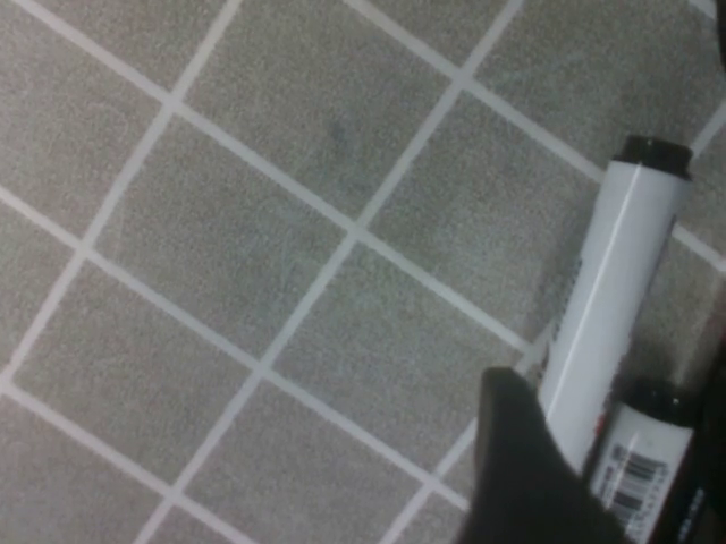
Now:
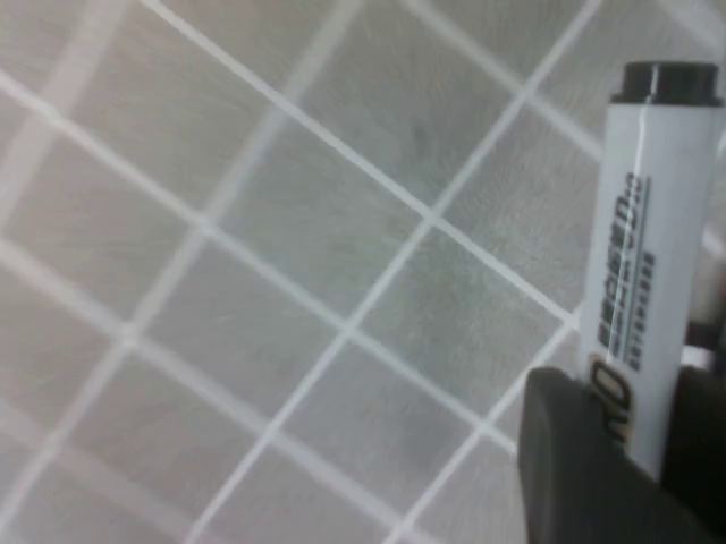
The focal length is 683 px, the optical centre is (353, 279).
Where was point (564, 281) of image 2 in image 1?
[519, 305]
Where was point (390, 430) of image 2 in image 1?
[319, 488]
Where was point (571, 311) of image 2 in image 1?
[531, 340]
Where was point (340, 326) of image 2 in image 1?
[252, 366]
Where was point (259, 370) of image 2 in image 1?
[158, 421]
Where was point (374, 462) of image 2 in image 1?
[302, 528]
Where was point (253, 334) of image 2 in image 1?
[149, 379]
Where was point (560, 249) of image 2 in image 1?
[513, 267]
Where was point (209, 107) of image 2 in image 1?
[78, 105]
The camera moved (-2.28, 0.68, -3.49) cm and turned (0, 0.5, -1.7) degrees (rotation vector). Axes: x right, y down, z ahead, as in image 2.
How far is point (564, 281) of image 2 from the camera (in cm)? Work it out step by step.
Match in image 1: (519, 305)
Lens distortion: small
With the camera's turn undone = (519, 305) rotated by (0, -0.5, 1.7) degrees = (512, 310)
Parallax in x = 512 - 564 = -52 px
Pixels from centre = 512 - 353 = 159 px
Depth = (focal length × move right - pixels from centre × move ahead) / parallax = (683 × (-2.28) - 159 × (-3.49)) / (-52) = (-1557.24 - (-554.91)) / (-52) = -1002.33 / (-52) = 19.3 cm
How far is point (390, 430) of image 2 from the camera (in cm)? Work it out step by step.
Match in image 1: (319, 488)
Lens distortion: small
With the camera's turn undone = (319, 488) rotated by (0, -0.5, 1.7) degrees = (307, 487)
Parallax in x = 307 - 390 = -83 px
Pixels from centre = 307 - 353 = -46 px
Depth = (focal length × move right - pixels from centre × move ahead) / parallax = (683 × (-2.28) - (-46) × (-3.49)) / (-83) = (-1557.24 - 160.54) / (-83) = -1717.78 / (-83) = 20.7 cm
